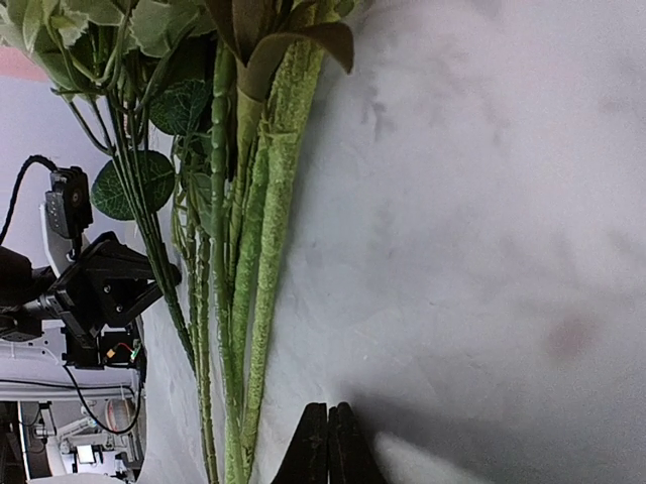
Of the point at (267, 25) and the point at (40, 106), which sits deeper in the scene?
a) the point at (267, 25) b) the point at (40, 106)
b
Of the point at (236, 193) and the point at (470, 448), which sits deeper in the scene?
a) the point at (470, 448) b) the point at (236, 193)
b
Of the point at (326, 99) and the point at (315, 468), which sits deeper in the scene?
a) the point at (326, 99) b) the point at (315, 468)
a
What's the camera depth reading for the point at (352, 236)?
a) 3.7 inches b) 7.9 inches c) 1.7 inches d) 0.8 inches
a
